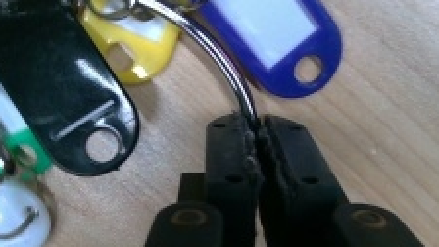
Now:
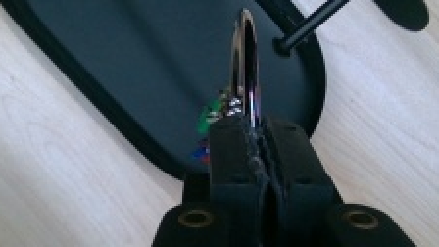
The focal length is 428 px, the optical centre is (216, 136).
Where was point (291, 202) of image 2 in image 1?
on the gripper
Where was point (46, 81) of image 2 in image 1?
out of view
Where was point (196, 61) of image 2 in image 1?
out of view
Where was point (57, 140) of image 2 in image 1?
out of view
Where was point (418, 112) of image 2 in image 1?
out of view
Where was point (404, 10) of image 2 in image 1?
moved
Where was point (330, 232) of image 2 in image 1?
on the gripper
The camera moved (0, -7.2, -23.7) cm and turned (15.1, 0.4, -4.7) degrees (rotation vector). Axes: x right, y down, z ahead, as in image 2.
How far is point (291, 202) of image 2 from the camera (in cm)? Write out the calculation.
In image 1: it moves with the camera, so can't triangulate
Depth by eye: about 7.8 cm
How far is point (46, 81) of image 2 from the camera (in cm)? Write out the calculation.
In image 1: out of view, so can't triangulate
Depth by eye: about 33.9 cm
